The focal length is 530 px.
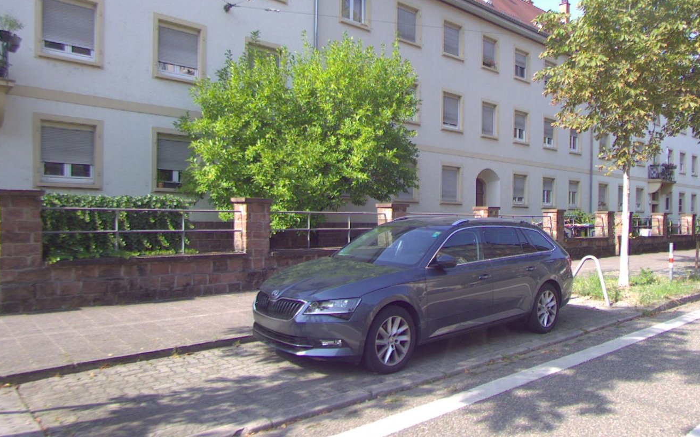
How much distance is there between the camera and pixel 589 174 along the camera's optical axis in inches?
1184

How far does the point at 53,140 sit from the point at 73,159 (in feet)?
1.98

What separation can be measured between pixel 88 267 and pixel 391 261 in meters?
4.71

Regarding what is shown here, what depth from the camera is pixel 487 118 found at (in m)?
24.1

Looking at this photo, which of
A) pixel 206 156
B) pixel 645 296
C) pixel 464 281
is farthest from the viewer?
pixel 206 156

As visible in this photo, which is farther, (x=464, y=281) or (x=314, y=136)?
(x=314, y=136)

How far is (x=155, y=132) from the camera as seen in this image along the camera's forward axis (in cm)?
1441

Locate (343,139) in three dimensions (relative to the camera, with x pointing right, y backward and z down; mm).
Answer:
(-148, -13424, -1932)

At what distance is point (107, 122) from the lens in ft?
44.8

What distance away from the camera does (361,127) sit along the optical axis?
1282 centimetres

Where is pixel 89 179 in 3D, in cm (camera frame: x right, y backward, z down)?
(-658, -1359, -95)

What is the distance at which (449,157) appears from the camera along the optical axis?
72.9ft

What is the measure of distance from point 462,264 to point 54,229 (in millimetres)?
6081

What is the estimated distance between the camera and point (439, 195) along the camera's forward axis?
2184cm

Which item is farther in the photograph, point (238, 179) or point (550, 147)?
point (550, 147)

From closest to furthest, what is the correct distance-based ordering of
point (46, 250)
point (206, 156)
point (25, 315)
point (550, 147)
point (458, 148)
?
1. point (25, 315)
2. point (46, 250)
3. point (206, 156)
4. point (458, 148)
5. point (550, 147)

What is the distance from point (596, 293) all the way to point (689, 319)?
6.27 ft

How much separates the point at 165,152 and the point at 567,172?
71.5 ft

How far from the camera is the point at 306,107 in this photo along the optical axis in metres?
14.7

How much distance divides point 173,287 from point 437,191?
1481 cm

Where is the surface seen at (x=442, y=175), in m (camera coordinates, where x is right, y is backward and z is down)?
(3.90, -22.10, -1.75)

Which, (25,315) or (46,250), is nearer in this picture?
(25,315)

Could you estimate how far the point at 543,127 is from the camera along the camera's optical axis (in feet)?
88.4
